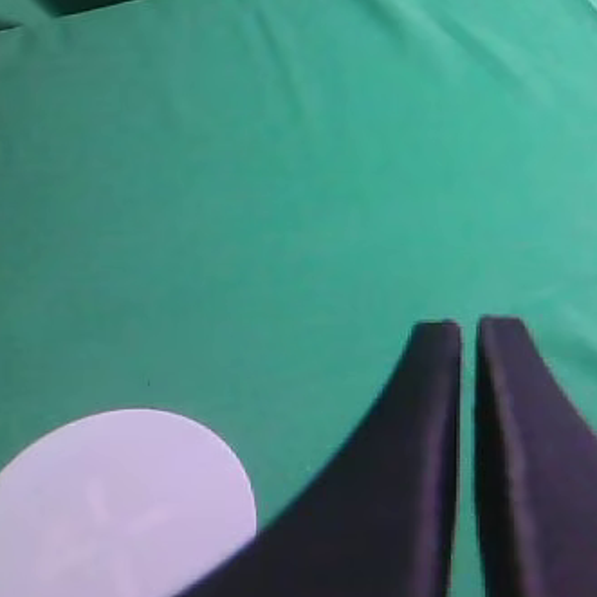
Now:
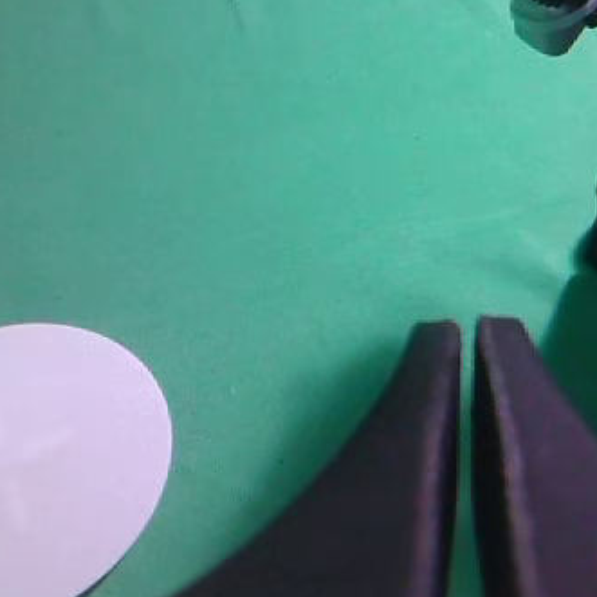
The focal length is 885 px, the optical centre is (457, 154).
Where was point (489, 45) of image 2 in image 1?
[529, 125]
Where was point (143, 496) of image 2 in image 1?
hidden
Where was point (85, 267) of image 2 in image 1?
[170, 352]
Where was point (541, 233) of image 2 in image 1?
[585, 309]
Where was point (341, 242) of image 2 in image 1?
[400, 322]
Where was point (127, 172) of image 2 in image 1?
[202, 259]
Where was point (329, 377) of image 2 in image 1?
hidden
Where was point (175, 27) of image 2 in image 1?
[239, 118]
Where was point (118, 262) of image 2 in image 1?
[199, 346]
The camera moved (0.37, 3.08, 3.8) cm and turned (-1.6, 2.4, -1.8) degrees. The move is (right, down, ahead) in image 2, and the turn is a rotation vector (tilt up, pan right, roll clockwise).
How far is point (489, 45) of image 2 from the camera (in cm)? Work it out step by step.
Same point in image 1: (529, 125)
Lens distortion: small
Corrected for the turn = (529, 125) rotated by (1.6, -2.4, 1.8) degrees = (493, 102)
Shift in y = 102 - 45 = 57 px
Pixels from centre = 102 - 154 = -52 px
Depth = (focal length × move down - pixels from centre × move ahead) / shift = (885 × 3.08 - (-52) × 3.8) / 57 = (2725.8 - (-197.6)) / 57 = 2923.4 / 57 = 51.3 cm
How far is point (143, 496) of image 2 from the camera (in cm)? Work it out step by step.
Same point in image 1: hidden, so can't triangulate
Estimated depth ≈ 33.4 cm
